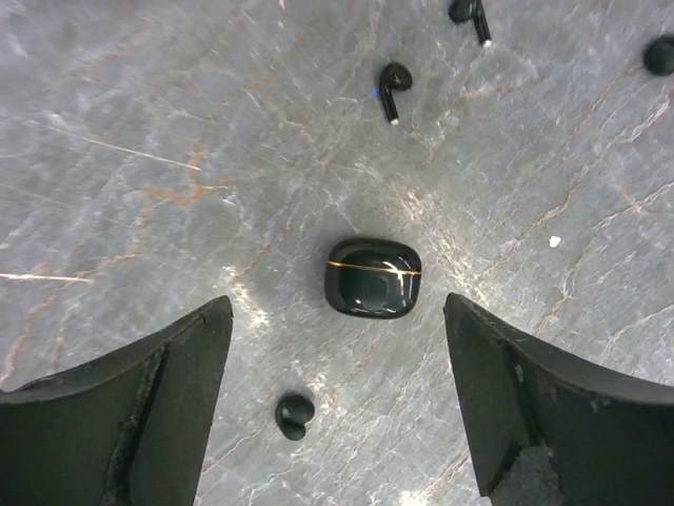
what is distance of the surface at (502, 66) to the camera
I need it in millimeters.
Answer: about 236 mm
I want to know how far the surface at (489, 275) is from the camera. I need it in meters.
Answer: about 0.251 m
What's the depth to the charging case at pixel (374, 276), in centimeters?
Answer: about 22.1 cm
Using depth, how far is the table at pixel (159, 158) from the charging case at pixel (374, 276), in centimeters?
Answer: about 13.6 cm
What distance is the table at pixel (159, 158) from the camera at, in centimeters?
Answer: about 22.8 cm
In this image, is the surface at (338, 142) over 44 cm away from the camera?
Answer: nope
